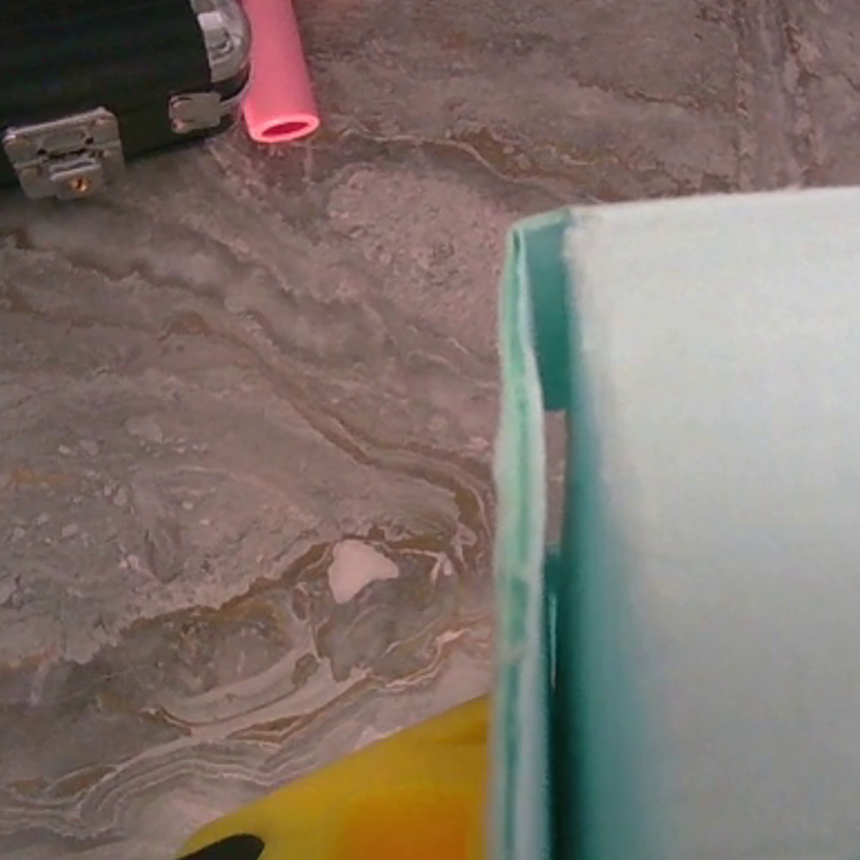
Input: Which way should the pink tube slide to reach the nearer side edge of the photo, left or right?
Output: left
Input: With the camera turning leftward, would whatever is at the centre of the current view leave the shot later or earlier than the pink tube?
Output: earlier
